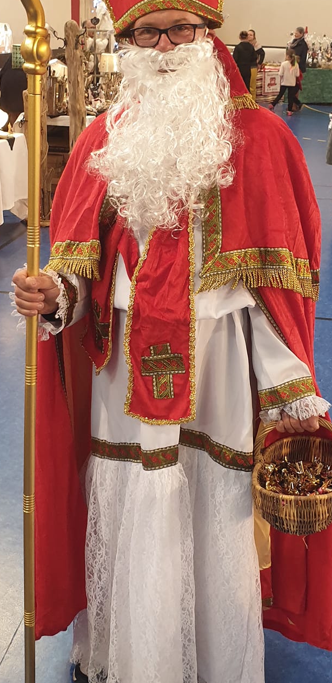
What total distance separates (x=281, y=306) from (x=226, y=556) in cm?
59

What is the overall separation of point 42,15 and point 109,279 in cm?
55

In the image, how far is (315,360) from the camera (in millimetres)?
4130

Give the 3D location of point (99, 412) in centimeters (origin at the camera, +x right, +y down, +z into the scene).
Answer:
(-15, 16, 179)

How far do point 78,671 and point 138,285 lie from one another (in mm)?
1119

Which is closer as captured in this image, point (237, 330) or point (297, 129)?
point (237, 330)

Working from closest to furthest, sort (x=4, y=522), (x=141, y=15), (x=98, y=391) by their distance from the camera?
1. (x=141, y=15)
2. (x=98, y=391)
3. (x=4, y=522)

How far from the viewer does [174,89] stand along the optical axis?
152 centimetres

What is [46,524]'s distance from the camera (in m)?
1.91

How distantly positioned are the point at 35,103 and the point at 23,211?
485cm

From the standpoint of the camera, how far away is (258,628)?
1853mm

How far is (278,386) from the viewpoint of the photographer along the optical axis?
63.8 inches

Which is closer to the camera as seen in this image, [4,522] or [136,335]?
[136,335]

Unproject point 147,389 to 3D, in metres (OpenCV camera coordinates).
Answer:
(-0.04, 0.10, 1.64)

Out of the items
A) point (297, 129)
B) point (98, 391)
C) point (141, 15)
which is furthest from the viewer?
point (297, 129)

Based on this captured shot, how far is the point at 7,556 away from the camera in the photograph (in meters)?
2.55

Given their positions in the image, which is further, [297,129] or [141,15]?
[297,129]

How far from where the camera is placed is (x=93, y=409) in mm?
1820

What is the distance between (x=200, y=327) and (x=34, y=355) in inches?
14.0

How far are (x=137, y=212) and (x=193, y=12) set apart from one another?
0.42 metres

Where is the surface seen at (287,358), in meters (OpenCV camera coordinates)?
(0.26, 0.03, 1.62)

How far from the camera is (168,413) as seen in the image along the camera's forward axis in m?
1.64

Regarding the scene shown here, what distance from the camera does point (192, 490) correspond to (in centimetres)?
184
